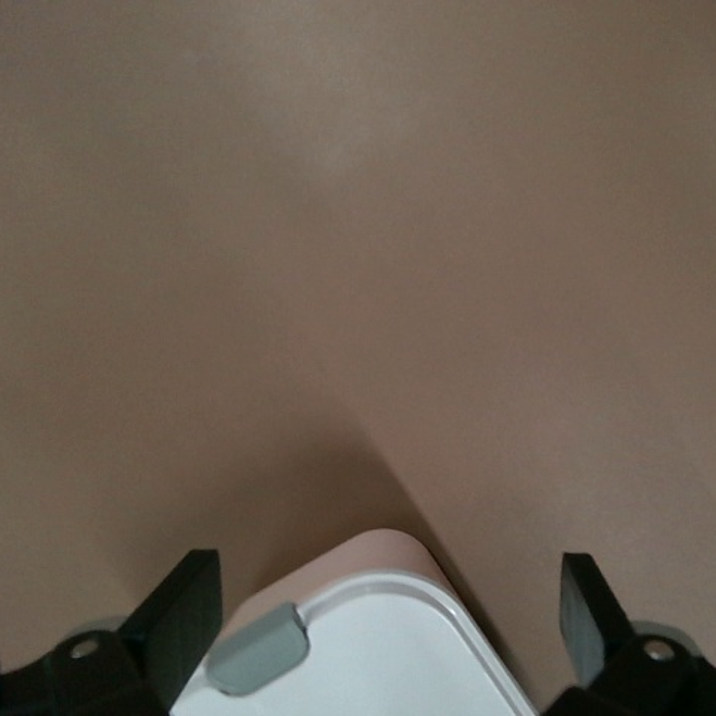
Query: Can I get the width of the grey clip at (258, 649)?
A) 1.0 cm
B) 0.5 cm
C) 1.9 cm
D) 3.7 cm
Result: D)
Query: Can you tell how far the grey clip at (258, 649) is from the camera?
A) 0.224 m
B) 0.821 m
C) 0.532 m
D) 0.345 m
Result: D)
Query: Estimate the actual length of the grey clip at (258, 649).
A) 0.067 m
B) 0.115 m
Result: A)
